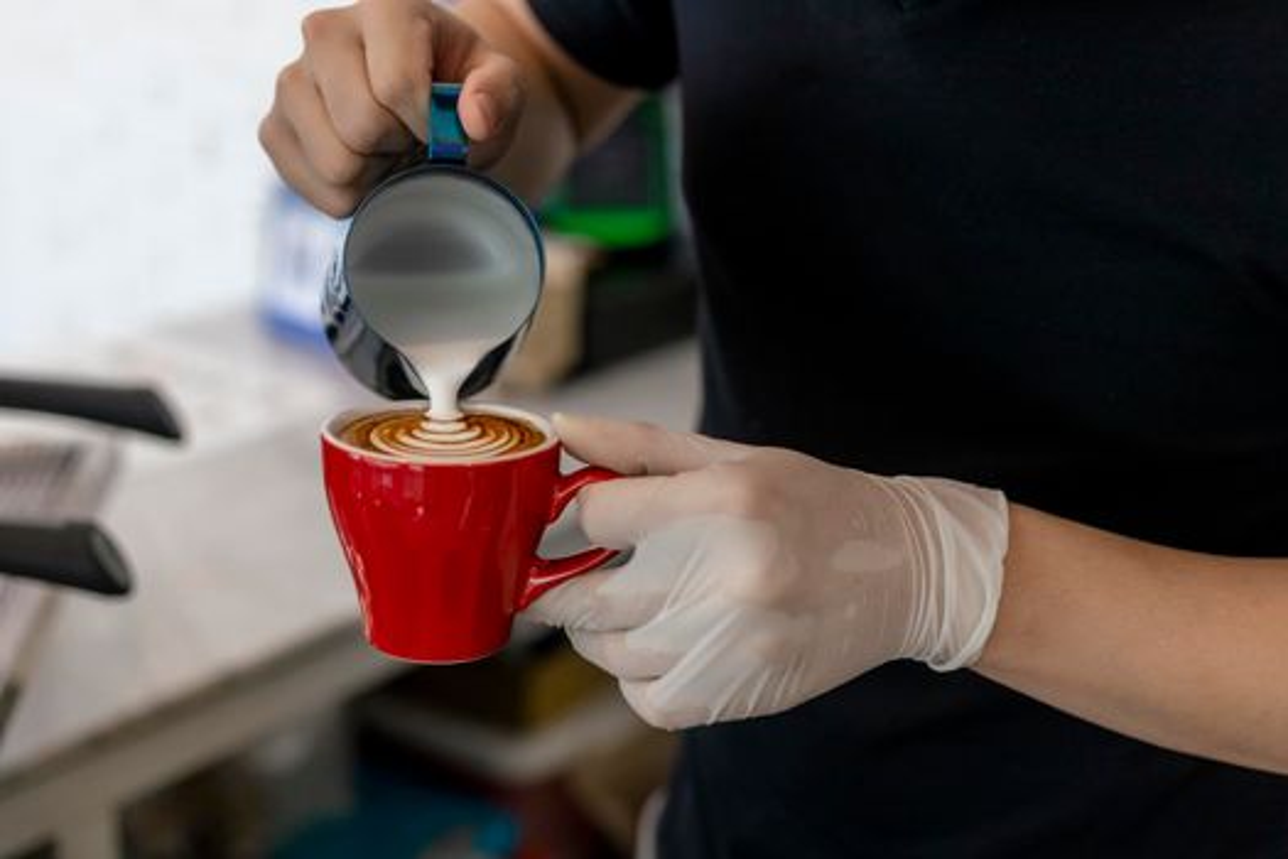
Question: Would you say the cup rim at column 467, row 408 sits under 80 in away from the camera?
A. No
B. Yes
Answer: B

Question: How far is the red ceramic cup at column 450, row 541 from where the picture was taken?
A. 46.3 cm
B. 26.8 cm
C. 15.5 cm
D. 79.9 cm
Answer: D

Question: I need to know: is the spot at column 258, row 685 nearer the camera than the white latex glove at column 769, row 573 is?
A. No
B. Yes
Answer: A

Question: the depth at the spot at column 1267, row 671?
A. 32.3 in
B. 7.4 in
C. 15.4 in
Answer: A

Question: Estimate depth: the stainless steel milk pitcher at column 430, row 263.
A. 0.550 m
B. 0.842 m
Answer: B

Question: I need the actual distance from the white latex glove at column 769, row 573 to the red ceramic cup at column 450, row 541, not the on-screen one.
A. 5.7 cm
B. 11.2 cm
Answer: B

